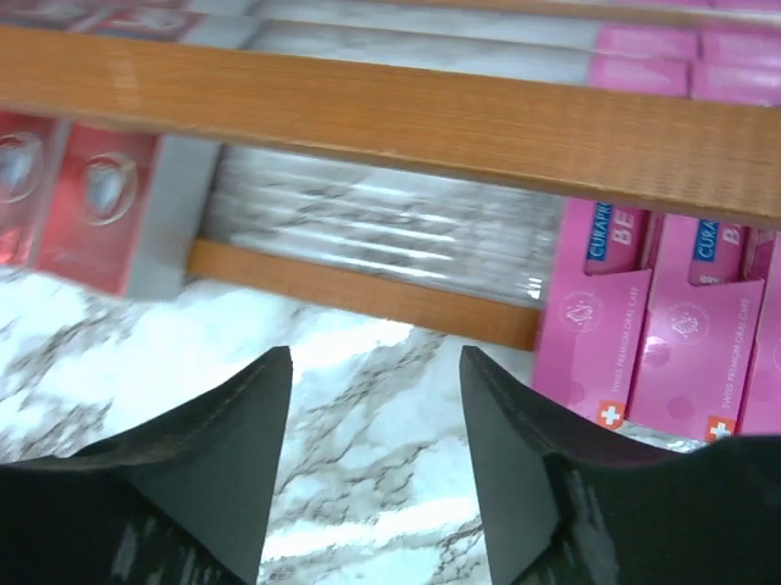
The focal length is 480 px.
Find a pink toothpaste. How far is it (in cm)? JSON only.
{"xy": [720, 243], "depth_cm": 17.9}
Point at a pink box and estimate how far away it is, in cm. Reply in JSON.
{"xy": [698, 332], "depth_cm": 17.6}
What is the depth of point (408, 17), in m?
0.256
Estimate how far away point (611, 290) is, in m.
0.182
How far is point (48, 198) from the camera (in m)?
0.233
